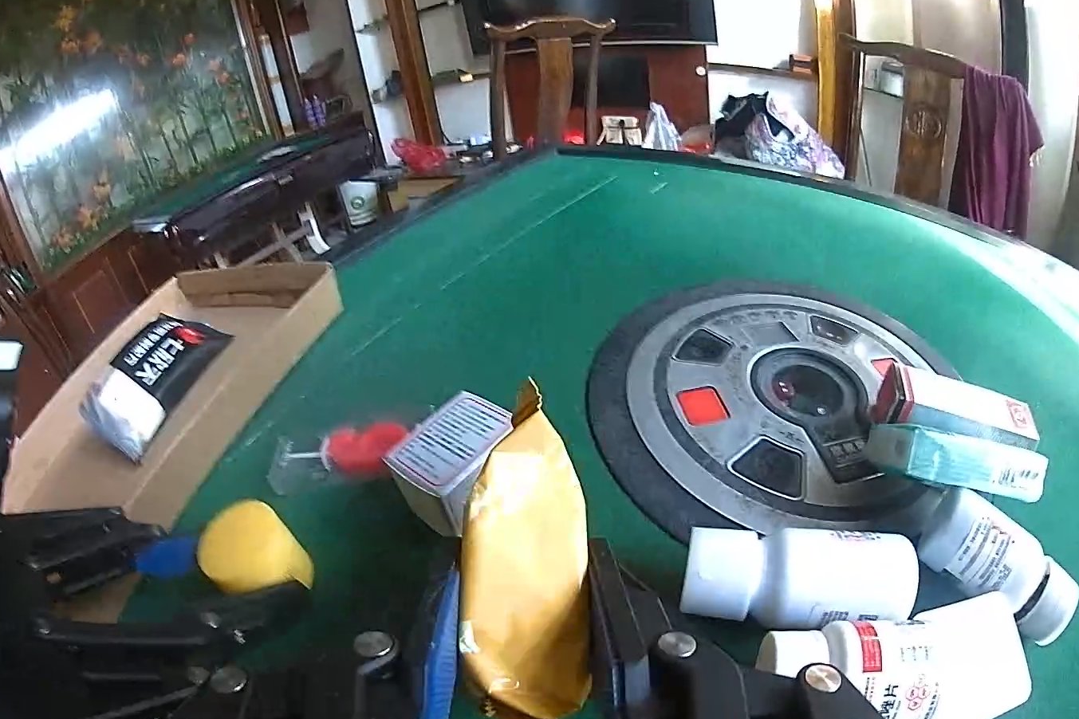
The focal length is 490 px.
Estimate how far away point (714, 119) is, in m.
1.759
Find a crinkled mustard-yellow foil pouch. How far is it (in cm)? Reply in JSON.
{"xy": [522, 597], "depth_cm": 9.9}
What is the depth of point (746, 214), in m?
0.403
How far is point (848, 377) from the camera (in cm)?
22.5
